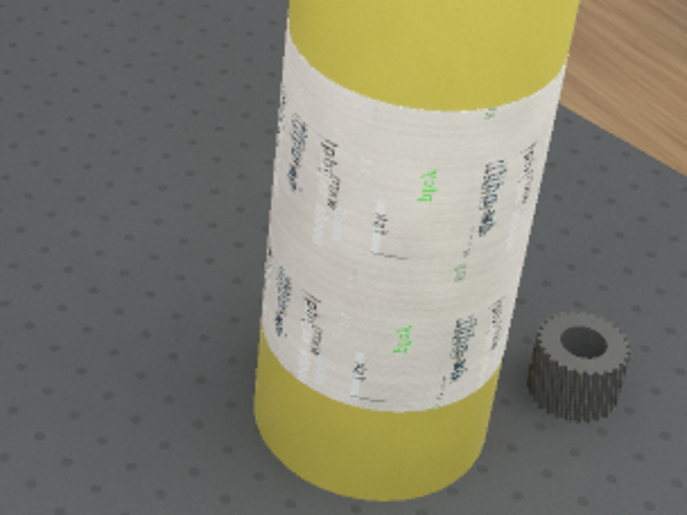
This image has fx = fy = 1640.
Looking at this photo, what's the depth of the gear @ (577, 367) (cm)? Answer: 54 centimeters
distance the gear @ (577, 367) and point (292, 294)
Measure in cm. Answer: 11 centimeters
Point (211, 50) from point (290, 145), distance (cm)? Answer: 25 centimeters
Depth check: which is nearer the camera, point (270, 425) or point (290, 145)? Answer: Point (290, 145)
depth of point (211, 50)
Measure in cm. Answer: 70 centimeters
Distance of point (310, 337) from the lens (cm)? Answer: 49 centimeters
